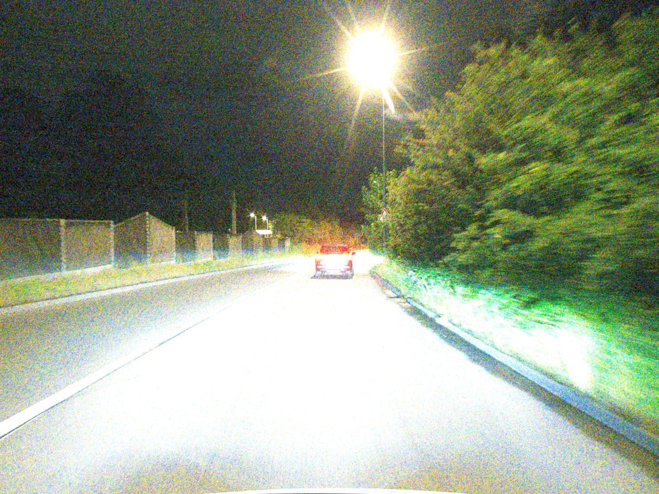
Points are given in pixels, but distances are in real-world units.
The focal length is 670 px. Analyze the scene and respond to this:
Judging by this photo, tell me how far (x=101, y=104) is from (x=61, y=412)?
7712 centimetres

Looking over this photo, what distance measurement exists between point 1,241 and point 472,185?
37.8ft

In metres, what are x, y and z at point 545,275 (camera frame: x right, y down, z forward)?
(2.82, 0.35, 8.78)

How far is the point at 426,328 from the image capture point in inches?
493

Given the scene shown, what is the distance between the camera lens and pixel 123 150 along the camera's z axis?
7608 cm

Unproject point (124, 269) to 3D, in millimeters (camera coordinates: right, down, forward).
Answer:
(-7645, 785, 24549)

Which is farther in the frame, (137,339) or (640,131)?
(137,339)

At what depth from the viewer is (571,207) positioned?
8756 millimetres

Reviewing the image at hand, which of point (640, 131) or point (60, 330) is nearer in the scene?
point (640, 131)

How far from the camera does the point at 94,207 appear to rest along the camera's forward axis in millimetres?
64177

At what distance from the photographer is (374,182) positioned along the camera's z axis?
4712 centimetres

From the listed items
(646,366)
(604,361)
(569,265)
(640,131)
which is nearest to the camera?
(646,366)

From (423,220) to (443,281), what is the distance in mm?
1561

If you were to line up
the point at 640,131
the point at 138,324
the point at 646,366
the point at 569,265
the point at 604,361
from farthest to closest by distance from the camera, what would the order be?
the point at 138,324, the point at 640,131, the point at 569,265, the point at 604,361, the point at 646,366

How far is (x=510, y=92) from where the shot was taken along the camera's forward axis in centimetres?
1144

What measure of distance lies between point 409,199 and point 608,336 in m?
10.4

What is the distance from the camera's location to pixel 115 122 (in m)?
76.4

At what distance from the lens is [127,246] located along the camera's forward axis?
25129mm

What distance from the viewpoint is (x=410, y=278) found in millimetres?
21174

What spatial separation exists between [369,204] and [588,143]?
3791cm

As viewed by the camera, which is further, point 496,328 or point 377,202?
point 377,202

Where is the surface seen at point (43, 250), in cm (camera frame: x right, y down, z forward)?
(-806, 8, 1850)

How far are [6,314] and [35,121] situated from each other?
71.2m
